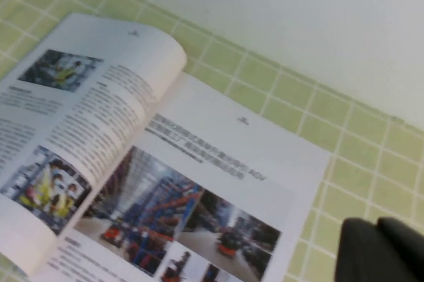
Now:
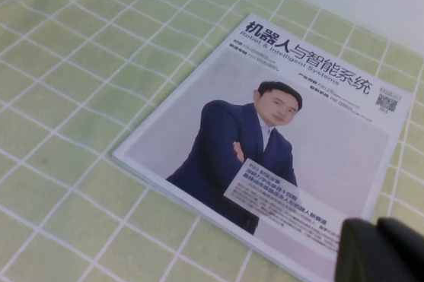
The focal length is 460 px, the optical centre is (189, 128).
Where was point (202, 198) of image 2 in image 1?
out of view
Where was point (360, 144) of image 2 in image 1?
[274, 220]
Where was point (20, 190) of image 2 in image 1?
out of view
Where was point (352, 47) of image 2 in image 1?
[281, 95]
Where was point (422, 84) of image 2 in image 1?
[349, 133]
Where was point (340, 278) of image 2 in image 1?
on the gripper
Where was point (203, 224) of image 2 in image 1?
out of view
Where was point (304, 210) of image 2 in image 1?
out of view
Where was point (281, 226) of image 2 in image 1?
out of view
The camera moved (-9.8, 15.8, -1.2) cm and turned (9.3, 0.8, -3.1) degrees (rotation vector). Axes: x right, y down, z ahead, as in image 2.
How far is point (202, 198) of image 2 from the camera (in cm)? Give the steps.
In image 1: out of view, so can't triangulate
Estimated depth ≈ 38.3 cm
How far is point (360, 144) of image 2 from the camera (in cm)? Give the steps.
In image 1: (274, 220)
Lens distortion: small
Corrected for the turn = (274, 220) rotated by (-9.3, -0.8, 3.1) degrees = (264, 305)
Shift in y = 305 - 144 = 161 px
Pixels from centre = 305 - 128 = 177 px
Depth = (focal length * move down - pixels from centre * move ahead) / shift = (460 * 15.8 - 177 * (-1.2)) / 161 = (7268 - (-212.4)) / 161 = 7480.4 / 161 = 46.5 cm
